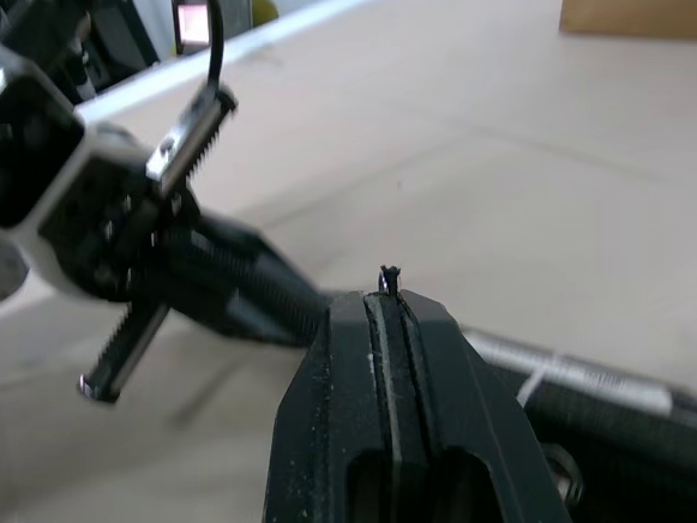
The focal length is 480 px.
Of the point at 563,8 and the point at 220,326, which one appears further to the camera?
the point at 563,8

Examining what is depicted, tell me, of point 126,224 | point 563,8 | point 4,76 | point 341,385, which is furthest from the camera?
point 563,8

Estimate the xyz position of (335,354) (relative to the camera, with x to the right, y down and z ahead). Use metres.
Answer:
(-0.002, 0.013, 0.069)

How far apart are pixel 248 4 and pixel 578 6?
2.022 feet

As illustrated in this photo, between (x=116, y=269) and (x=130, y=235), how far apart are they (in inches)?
0.54

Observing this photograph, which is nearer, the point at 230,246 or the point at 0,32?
the point at 0,32

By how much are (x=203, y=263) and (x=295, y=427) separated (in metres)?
0.118

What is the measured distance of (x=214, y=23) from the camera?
18.4cm

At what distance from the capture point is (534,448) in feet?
0.195

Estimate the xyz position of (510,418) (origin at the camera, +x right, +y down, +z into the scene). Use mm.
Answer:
(21, 20, 62)

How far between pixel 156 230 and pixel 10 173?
0.048 metres

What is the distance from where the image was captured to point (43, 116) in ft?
0.422

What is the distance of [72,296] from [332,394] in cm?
14.0

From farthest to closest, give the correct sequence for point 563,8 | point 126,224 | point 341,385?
point 563,8 → point 126,224 → point 341,385

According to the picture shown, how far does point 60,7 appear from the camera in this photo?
13.4cm

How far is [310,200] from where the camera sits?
34.5 cm

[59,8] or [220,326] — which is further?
[220,326]

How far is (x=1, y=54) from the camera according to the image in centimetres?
12.5

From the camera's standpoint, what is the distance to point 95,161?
142 mm

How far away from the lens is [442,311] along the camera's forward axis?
8.1cm

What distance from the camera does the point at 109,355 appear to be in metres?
0.172

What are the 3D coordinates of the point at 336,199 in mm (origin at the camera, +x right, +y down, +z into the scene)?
(-9, -44, 339)
